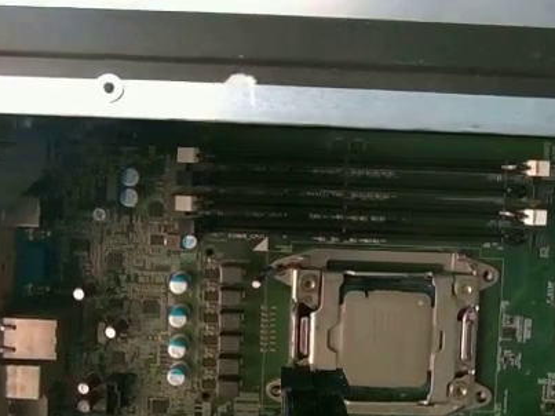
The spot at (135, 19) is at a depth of 9.4 centimeters.
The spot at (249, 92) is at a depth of 9.6 centimeters.
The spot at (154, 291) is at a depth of 25.4 centimeters.
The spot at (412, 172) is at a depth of 24.7 centimeters.
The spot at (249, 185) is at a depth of 24.8 centimeters.
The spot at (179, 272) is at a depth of 25.2 centimeters.
